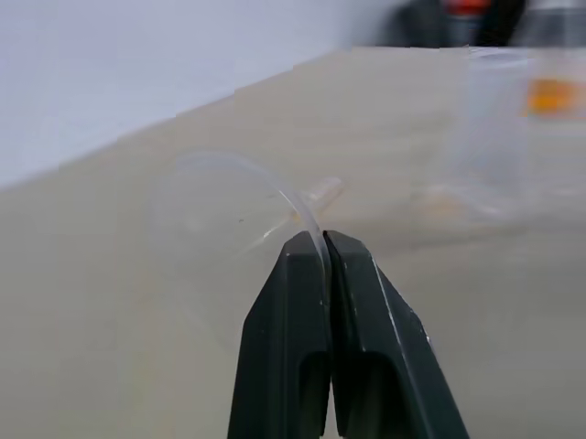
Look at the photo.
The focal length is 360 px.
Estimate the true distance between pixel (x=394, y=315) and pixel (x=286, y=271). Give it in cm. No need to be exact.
2 centimeters.
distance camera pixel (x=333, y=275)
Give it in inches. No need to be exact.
3 inches.
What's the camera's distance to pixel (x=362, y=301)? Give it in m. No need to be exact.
0.06 meters.
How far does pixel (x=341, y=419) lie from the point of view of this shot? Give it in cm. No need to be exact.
7 centimeters.
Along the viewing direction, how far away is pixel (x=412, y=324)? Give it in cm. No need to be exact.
6 centimeters.
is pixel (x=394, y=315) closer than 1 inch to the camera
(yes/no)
No.
